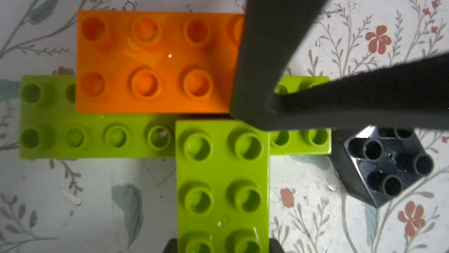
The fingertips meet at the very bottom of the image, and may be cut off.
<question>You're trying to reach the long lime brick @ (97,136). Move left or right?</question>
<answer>Left.</answer>
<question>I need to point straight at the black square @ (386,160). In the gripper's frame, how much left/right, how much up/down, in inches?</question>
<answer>Move 3 inches right and 1 inch up.</answer>
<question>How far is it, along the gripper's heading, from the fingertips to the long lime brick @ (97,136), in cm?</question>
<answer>Around 1 centimetre.</answer>
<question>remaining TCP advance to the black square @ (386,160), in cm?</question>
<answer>Around 2 centimetres.</answer>
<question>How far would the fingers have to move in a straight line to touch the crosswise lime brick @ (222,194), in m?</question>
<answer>Around 0.03 metres.</answer>
